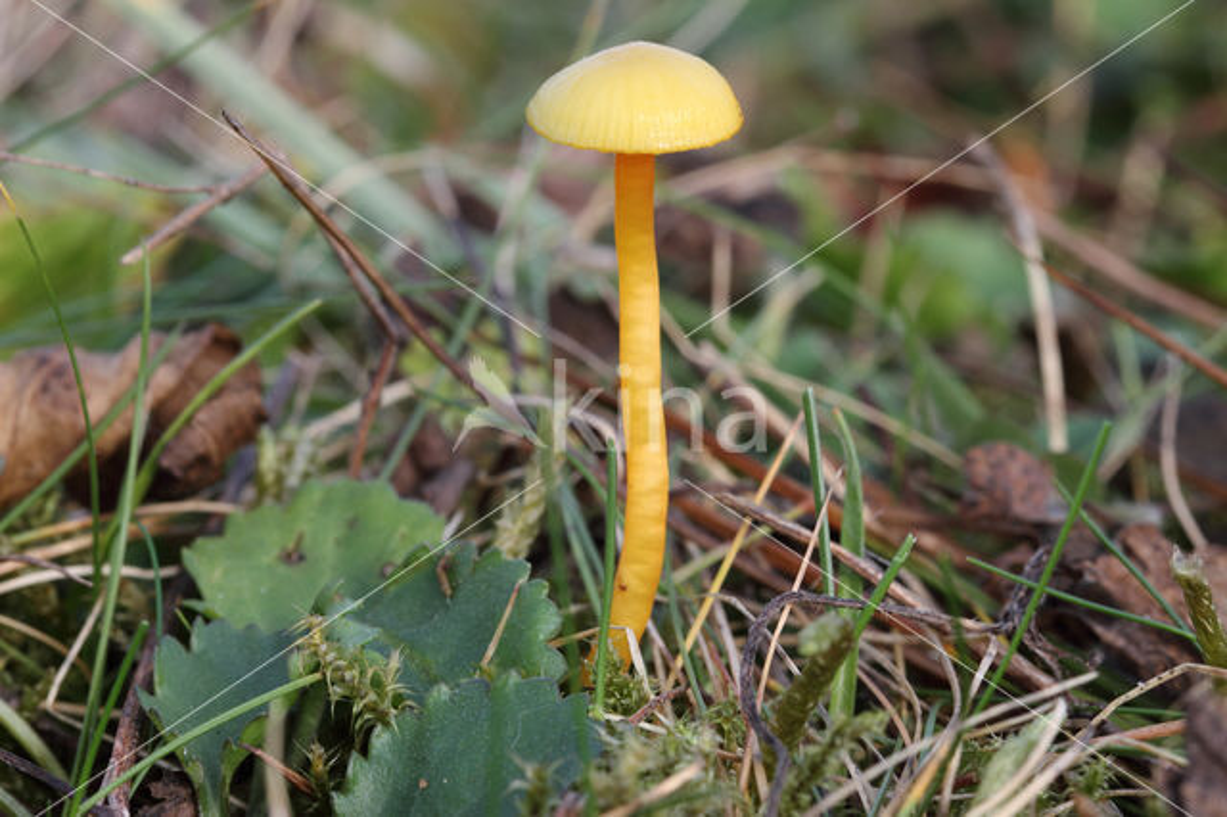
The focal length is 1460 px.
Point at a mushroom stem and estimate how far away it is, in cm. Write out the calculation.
Location: (637, 403)
Endpoints: (629, 656), (637, 154)
Size in pixels = sqrt((637 - 629)^2 + (656 - 154)^2) = 502 px
Physical size ≈ 4.6 cm
Distance = focal length * physical size / size in pixels = 1460 * 4.6 / 502 = 13.4 cm
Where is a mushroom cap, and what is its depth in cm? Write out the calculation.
Location: (637, 102)
Endpoints: (530, 104), (737, 102)
Size in pixels = sqrt((737 - 530)^2 + (104 - 102)^2) = 207 px
Physical size ≈ 1.7 cm
Distance = focal length * physical size / size in pixels = 1460 * 1.7 / 207 = 12.0 cm
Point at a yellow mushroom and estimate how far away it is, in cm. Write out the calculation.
Location: (637, 129)
Endpoints: (625, 658), (637, 43)
Size in pixels = sqrt((637 - 625)^2 + (658 - 43)^2) = 615 px
Physical size ≈ 5.2 cm
Distance = focal length * physical size / size in pixels = 1460 * 5.2 / 615 = 12.3 cm
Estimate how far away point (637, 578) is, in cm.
13.7
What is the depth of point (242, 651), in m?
0.14
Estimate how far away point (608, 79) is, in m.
0.12
